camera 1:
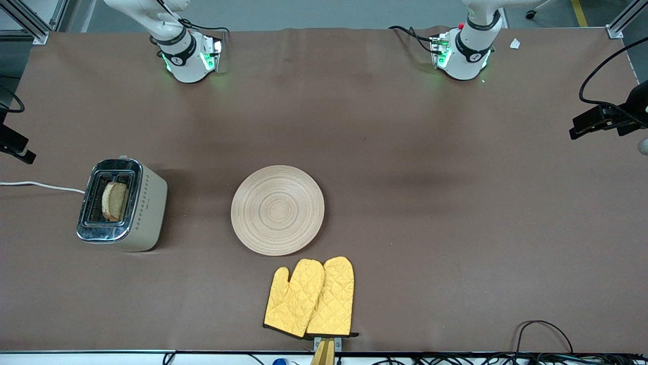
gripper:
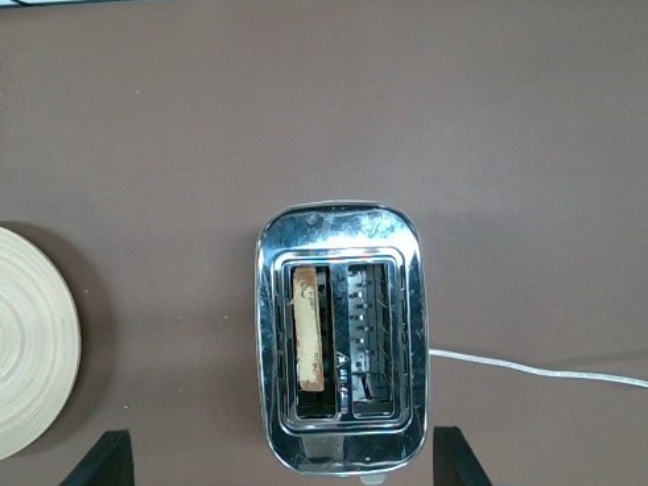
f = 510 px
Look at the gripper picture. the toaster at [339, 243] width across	6.1 inches.
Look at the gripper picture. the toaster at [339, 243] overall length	9.6 inches.
